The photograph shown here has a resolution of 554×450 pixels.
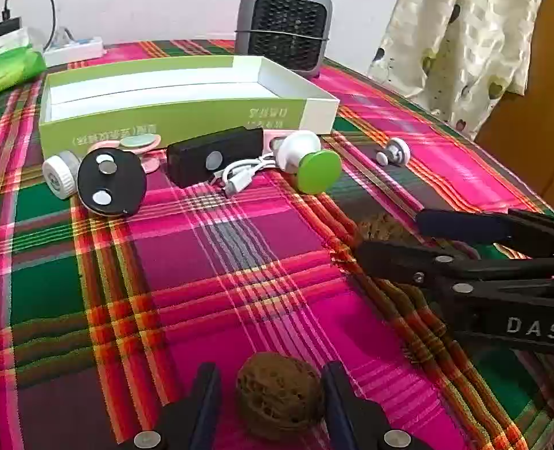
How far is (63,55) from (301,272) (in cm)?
50.8

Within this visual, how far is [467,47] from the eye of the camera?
71.4 cm

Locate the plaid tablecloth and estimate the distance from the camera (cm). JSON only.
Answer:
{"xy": [41, 293], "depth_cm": 13.3}

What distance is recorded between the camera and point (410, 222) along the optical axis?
0.23m

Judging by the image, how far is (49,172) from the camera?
176mm

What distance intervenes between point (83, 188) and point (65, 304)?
66mm

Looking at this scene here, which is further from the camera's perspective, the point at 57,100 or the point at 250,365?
the point at 57,100

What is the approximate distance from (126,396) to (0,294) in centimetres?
8.5

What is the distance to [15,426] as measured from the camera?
0.09 metres

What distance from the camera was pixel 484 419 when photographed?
12.2cm

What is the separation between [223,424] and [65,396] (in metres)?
0.06

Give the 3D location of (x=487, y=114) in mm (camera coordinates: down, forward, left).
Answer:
(-319, 798, -557)

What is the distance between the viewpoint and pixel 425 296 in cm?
17.7

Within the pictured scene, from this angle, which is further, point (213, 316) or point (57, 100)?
point (57, 100)

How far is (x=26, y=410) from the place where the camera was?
0.301 ft

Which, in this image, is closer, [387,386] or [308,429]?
[308,429]

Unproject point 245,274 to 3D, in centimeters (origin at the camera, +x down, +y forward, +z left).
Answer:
(2.3, 16.7, 1.5)

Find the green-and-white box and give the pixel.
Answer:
[179, 99]

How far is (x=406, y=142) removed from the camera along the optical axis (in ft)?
1.18
